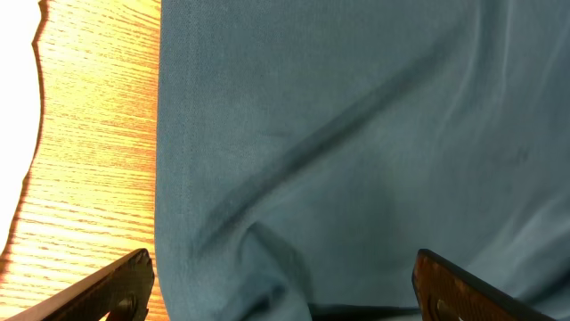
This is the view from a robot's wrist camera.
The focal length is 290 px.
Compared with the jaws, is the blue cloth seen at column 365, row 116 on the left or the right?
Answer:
Right, no doubt.
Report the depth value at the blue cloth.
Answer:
Roughly 22.7 cm.
